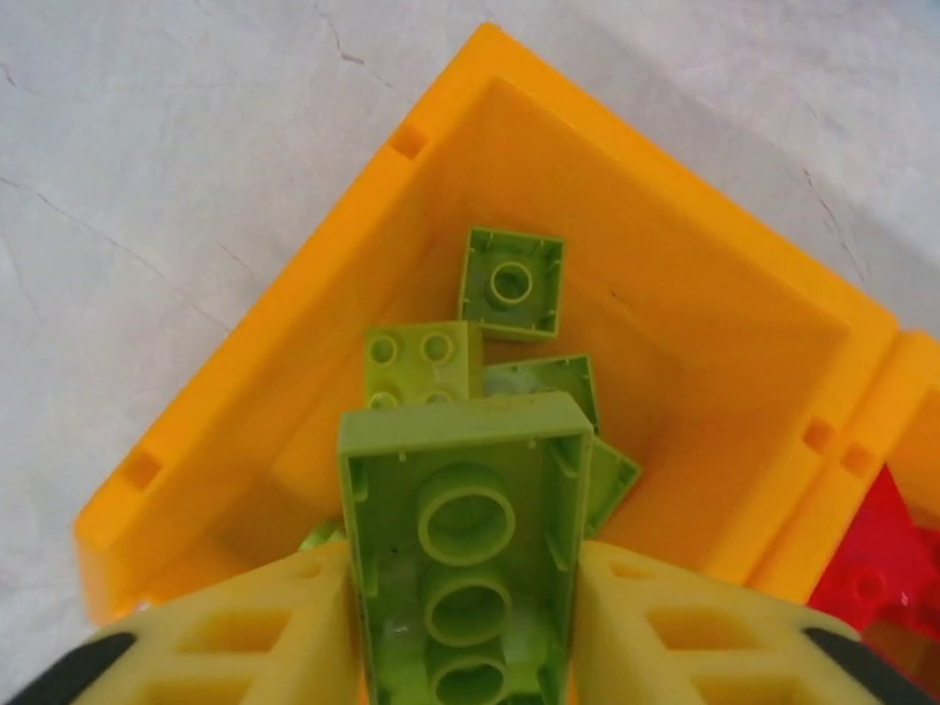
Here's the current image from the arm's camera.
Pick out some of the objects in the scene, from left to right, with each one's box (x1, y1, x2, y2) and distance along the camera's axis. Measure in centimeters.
orange plastic bin: [75, 25, 940, 621], 14.6 cm
red toy brick: [809, 467, 940, 637], 16.8 cm

